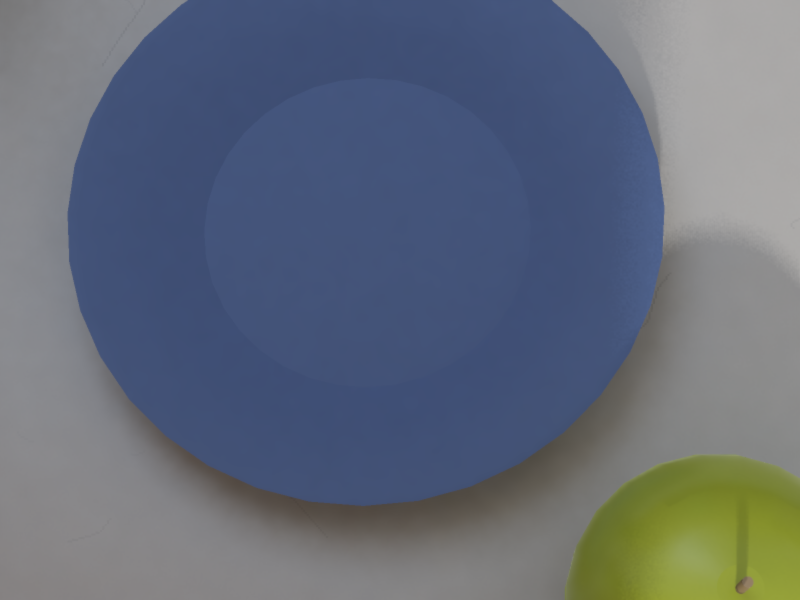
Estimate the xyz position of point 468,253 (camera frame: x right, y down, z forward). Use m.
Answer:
(0.019, -0.013, 0.503)

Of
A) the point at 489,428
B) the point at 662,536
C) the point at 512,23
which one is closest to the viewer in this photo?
the point at 662,536

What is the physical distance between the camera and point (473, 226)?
50.5cm

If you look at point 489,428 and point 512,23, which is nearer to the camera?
point 489,428

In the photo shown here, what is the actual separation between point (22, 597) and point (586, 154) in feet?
0.636

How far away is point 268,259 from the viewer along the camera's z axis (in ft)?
1.652

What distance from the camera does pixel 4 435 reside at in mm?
495

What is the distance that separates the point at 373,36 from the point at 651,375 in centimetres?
12.4

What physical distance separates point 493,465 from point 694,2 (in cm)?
15.4

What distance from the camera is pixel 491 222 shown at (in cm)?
50.5

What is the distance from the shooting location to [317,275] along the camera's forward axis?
1.647ft

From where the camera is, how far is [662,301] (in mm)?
501

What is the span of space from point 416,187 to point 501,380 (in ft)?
0.204

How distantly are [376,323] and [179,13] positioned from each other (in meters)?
0.104

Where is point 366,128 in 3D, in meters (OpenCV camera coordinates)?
(-0.009, -0.049, 0.514)

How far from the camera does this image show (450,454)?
1.556 ft

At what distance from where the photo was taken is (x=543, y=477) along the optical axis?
488 millimetres

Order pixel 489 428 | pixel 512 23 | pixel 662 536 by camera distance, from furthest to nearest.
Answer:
pixel 512 23, pixel 489 428, pixel 662 536

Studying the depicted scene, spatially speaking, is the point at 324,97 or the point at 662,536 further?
the point at 324,97

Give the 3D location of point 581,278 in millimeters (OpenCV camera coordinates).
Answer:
(49, -6, 492)

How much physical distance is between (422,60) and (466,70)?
0.013 meters

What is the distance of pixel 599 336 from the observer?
0.482 metres
